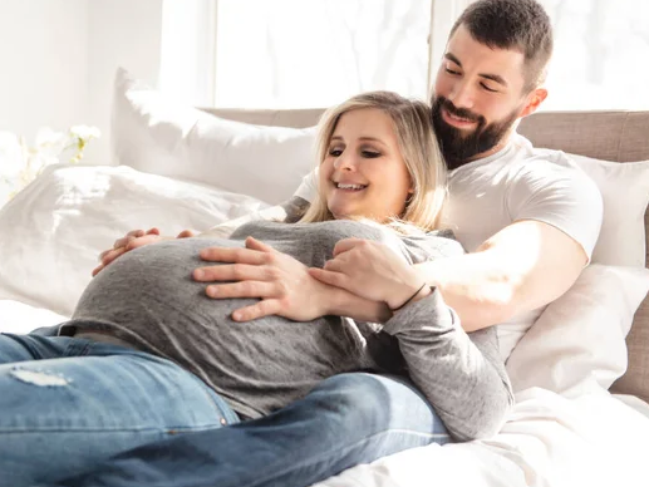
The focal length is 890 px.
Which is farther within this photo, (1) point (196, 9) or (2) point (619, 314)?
(1) point (196, 9)

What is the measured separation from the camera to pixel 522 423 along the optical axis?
1.41m

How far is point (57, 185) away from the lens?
7.37 ft

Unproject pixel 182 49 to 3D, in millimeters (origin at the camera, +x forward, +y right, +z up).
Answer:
(3867, -618, 846)

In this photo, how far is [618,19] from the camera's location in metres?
2.55

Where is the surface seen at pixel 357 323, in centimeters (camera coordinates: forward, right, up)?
(135, 5, -12)

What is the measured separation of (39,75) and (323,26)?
139 cm

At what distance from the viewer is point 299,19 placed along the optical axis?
140 inches

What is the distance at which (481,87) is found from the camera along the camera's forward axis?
1782 mm

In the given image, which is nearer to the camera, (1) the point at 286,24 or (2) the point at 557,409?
(2) the point at 557,409

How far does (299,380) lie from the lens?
1.22 m

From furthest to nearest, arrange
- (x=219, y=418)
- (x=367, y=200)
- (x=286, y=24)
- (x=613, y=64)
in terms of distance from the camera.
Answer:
(x=286, y=24) → (x=613, y=64) → (x=367, y=200) → (x=219, y=418)

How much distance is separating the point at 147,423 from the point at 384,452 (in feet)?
1.04

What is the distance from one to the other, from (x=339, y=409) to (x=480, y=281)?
1.41ft

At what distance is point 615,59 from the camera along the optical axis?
2.56 metres

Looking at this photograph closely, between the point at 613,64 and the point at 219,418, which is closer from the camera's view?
the point at 219,418

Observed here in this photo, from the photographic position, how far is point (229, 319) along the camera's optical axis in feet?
3.92

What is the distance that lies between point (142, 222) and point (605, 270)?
3.58 ft

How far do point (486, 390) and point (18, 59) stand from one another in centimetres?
325

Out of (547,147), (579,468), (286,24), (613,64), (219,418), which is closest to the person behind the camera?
(219,418)

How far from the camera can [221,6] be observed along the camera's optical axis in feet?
12.7

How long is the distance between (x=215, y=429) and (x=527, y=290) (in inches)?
26.8

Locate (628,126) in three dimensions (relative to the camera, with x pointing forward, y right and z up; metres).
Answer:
(1.90, 0.65, 0.25)
